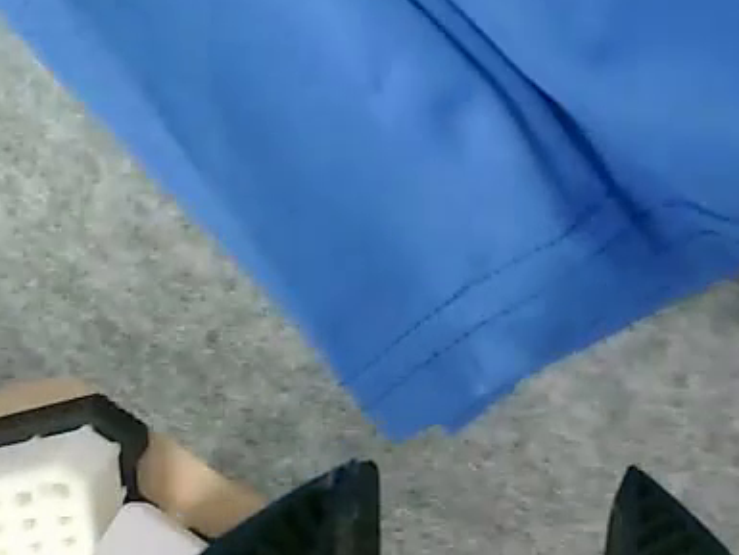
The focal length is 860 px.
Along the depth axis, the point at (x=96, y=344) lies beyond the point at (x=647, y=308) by 4.1 centimeters.
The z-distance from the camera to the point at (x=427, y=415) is 17.8 centimeters.
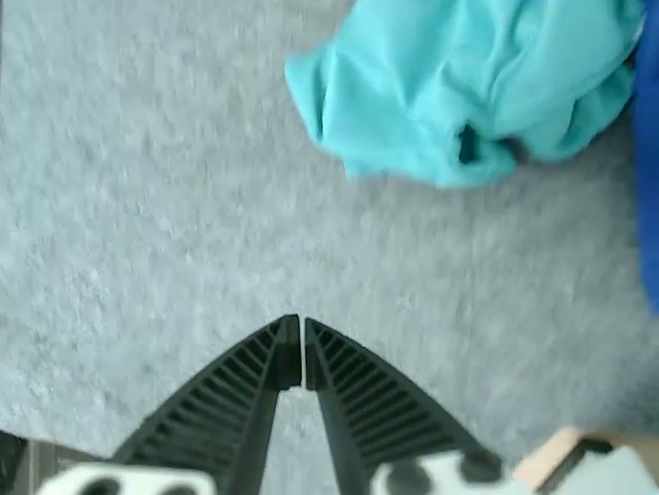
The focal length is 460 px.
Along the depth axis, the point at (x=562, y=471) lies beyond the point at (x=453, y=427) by 15.4 centimeters.
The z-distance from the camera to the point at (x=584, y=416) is 23.6 centimeters.
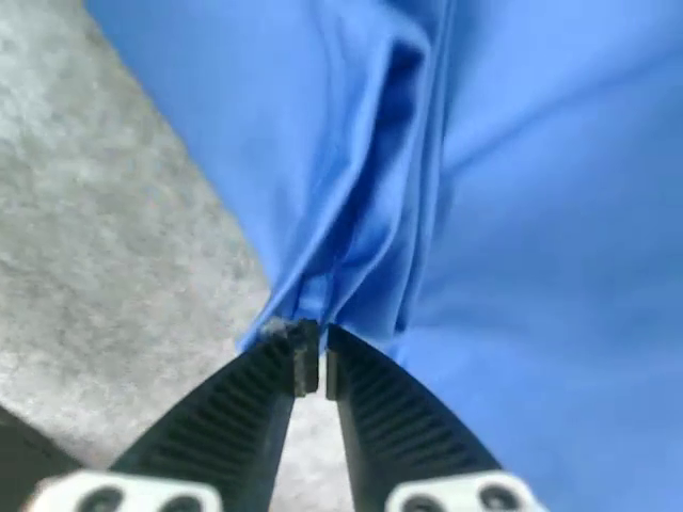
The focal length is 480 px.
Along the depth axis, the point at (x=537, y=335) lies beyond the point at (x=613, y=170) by 3.6 centimeters.
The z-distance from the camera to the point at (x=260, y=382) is 10.5 centimeters.
